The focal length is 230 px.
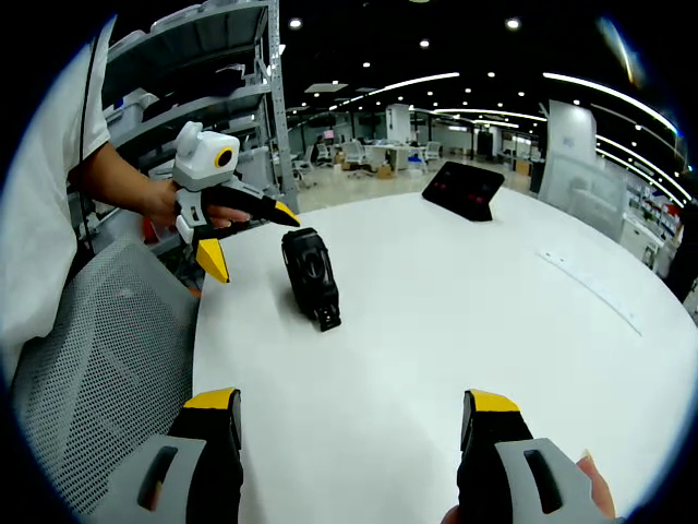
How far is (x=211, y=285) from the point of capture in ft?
1.068

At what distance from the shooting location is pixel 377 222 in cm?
47.7

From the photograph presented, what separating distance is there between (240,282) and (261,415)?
0.221 meters

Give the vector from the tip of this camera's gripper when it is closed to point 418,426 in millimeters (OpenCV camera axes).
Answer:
(47, 54, 23)

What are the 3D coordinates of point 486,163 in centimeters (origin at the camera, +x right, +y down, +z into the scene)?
(335.0, -285.2, 453.1)

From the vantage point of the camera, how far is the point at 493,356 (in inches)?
7.56

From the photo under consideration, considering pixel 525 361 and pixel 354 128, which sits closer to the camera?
pixel 525 361

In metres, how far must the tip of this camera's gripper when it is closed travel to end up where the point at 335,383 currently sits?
0.072

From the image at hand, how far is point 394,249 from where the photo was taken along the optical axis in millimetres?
378

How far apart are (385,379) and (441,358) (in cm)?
5.8

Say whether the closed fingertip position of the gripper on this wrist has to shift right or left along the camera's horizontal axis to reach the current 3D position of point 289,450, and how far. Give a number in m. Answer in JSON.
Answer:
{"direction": "left", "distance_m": 0.052}

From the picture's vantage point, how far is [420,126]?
470.5 centimetres

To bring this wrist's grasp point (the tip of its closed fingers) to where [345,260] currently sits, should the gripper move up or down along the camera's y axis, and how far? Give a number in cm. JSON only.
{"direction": "up", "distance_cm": 8.8}

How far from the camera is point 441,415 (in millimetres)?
153

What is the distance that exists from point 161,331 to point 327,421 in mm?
229

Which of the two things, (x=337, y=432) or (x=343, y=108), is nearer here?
(x=337, y=432)

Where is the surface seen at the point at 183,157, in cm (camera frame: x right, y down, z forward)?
(-19.8, -14.1, 19.0)

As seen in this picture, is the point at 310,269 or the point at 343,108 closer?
the point at 310,269

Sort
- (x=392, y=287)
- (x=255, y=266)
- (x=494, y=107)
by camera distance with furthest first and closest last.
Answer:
1. (x=494, y=107)
2. (x=255, y=266)
3. (x=392, y=287)

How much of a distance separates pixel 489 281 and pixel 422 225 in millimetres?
205

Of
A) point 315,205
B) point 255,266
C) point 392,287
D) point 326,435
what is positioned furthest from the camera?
point 315,205

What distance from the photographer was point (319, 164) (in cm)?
455.3

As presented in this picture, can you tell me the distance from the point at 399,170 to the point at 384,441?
455.4 cm

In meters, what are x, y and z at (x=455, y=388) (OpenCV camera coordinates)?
(0.090, 0.097, 0.172)

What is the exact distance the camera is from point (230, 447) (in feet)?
0.212

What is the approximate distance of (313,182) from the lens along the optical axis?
3.733m

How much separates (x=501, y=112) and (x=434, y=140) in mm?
2072
